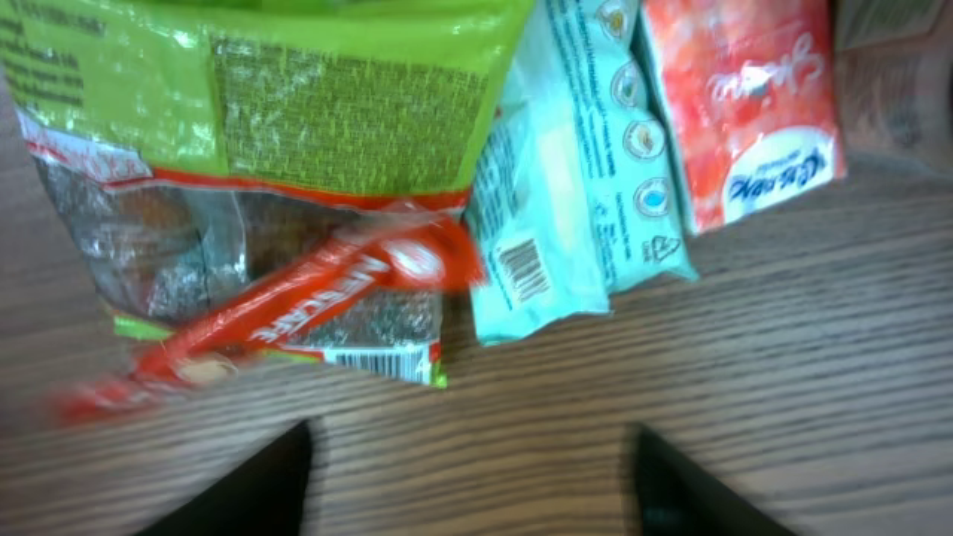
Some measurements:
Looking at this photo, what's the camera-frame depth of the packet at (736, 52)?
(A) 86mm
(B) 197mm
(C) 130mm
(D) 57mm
(C)

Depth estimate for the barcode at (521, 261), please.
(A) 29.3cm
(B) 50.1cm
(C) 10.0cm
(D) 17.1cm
(D)

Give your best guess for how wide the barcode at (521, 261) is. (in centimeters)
1.3cm

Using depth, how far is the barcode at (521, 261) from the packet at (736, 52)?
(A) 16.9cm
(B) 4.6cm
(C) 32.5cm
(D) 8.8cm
(D)

